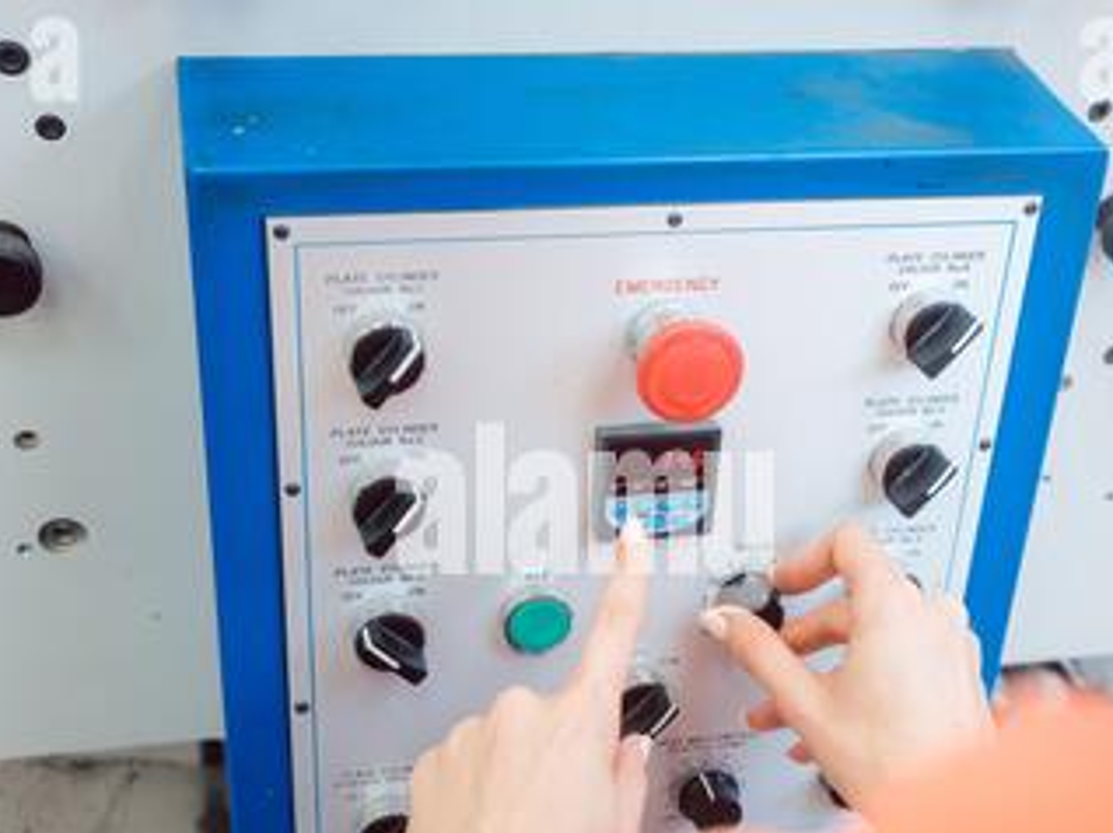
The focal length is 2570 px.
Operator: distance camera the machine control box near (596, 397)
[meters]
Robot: 0.981 m
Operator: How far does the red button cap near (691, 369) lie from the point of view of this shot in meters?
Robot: 0.959 m
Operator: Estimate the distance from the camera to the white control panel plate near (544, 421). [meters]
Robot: 0.980 m
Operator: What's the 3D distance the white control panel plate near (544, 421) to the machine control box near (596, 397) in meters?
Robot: 0.022 m
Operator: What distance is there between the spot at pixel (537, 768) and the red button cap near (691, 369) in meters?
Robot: 0.169 m
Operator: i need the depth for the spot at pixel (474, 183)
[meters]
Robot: 0.913 m
